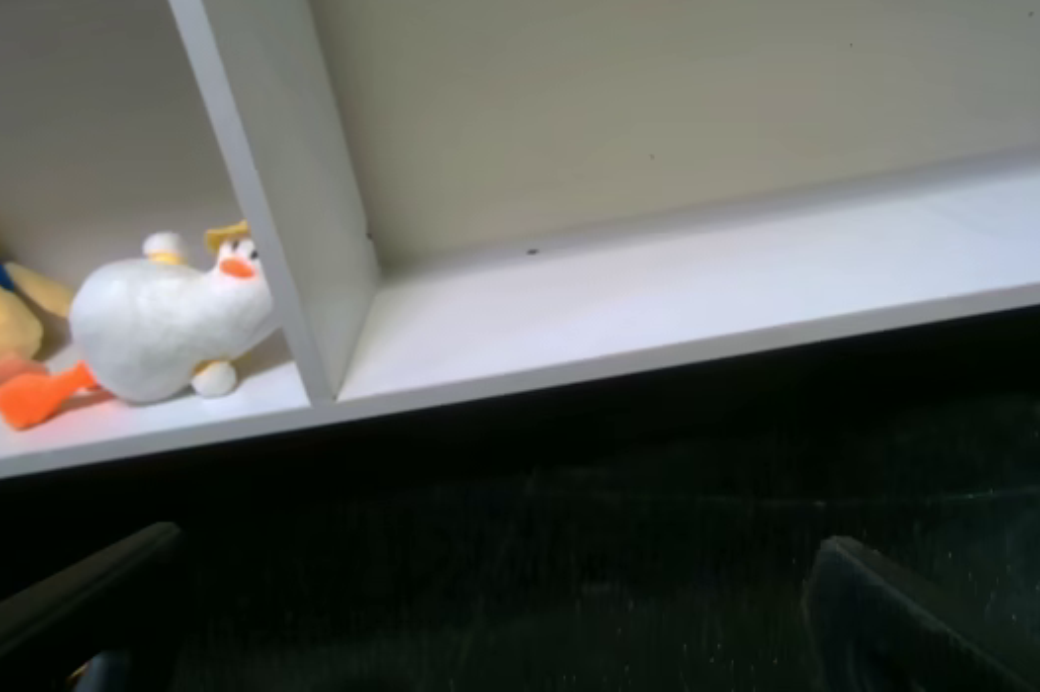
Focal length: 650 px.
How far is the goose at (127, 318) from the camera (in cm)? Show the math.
Real size ≈ 7.4 cm
Edges: (118, 262), (141, 403)
Size in the image = √((141 − 118)² + (403 − 262)²) = 143 px
Depth = focal length × real size / size in the image = 650 × 7.4 / 143 = 33.6 cm
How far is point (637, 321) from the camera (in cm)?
34.0
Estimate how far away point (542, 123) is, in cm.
43.9
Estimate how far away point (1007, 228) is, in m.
0.368
